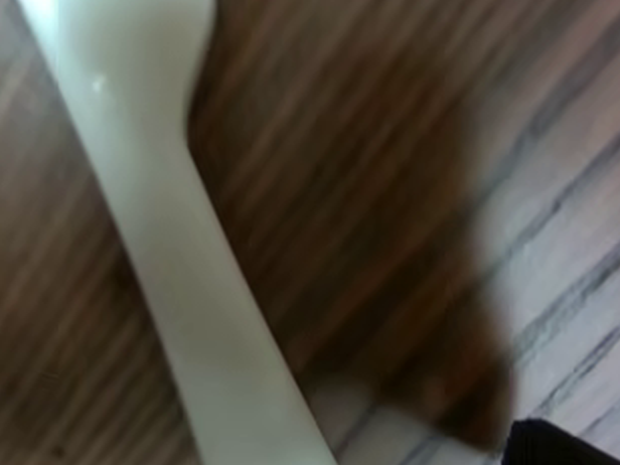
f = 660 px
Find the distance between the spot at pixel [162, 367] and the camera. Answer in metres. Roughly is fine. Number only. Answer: 0.10
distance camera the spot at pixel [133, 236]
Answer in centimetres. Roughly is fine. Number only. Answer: 9
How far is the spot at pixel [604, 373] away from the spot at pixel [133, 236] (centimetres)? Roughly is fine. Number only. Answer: 7
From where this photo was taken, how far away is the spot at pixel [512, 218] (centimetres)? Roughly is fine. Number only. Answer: 9
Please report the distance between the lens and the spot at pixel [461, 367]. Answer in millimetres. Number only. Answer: 103
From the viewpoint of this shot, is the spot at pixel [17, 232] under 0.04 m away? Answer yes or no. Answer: No.
